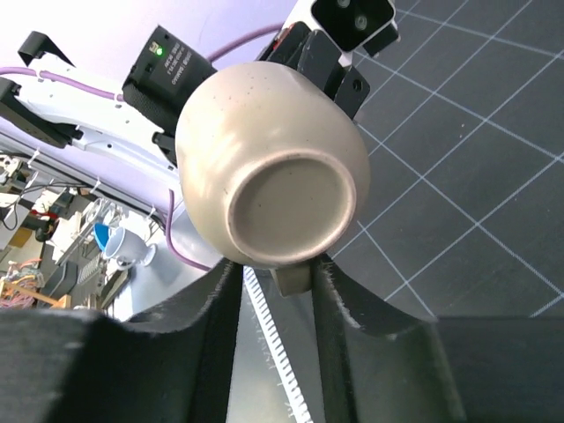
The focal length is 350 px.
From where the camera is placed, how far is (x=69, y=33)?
0.65 meters

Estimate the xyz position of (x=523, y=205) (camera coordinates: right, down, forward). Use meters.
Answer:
(0.267, -0.006, 0.379)

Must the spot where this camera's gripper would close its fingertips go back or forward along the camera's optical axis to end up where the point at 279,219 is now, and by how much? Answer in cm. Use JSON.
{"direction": "back", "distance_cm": 3.9}

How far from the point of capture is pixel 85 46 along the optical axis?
0.67m

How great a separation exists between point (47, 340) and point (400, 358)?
0.04 m

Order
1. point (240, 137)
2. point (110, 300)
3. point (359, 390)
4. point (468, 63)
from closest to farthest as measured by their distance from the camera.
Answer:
point (359, 390)
point (240, 137)
point (468, 63)
point (110, 300)

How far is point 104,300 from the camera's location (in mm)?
943

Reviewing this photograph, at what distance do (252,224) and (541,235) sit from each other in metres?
0.37

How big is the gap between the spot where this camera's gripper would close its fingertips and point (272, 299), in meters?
0.43

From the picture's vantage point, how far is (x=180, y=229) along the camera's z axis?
2.856ft

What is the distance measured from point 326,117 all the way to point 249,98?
24 mm

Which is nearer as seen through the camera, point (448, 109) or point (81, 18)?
point (448, 109)

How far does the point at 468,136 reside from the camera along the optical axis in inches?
18.10

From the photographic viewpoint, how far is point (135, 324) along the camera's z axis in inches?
2.64

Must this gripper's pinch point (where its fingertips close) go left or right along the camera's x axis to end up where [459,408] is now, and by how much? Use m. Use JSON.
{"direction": "right", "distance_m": 0.021}

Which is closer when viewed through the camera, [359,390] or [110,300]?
[359,390]

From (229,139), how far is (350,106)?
133 millimetres

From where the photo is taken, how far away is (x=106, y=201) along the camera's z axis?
4.000 ft

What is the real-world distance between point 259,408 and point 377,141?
0.44 metres

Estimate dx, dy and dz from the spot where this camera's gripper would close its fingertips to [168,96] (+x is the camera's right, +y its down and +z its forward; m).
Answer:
(-0.081, -0.102, 0.101)

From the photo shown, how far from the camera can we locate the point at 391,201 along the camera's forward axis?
0.49 meters

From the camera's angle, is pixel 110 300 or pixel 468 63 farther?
pixel 110 300

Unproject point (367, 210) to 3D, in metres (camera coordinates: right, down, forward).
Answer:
(0.125, -0.002, 0.518)

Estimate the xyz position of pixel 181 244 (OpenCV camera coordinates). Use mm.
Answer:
(-244, 80, 831)

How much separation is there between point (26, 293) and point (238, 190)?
4460 mm

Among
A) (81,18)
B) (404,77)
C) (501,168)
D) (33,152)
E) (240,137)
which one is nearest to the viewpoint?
(240,137)

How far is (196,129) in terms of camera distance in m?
0.11
